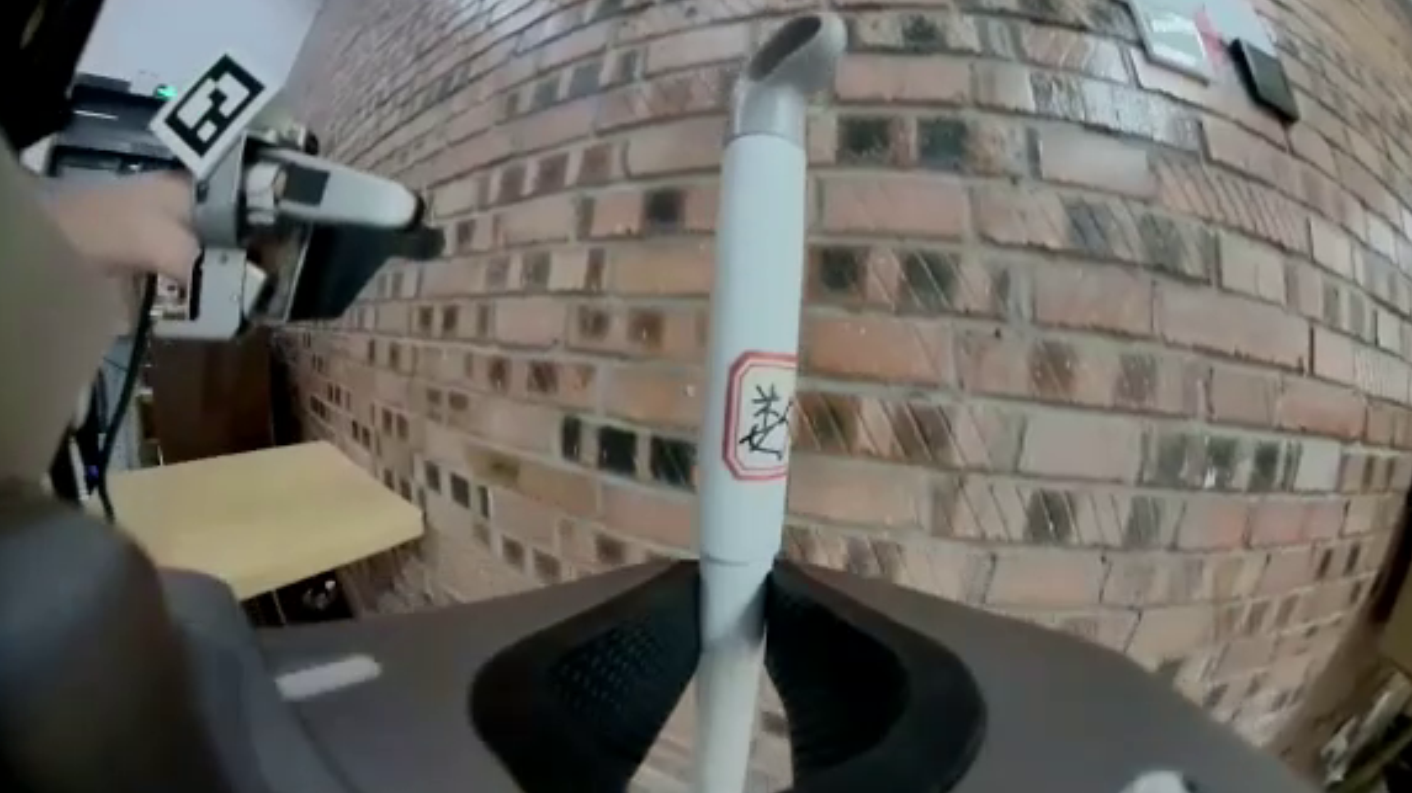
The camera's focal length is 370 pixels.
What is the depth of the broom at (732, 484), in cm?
9.8
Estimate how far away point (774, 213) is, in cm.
8.9
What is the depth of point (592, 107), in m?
0.346
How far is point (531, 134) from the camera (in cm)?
37.6
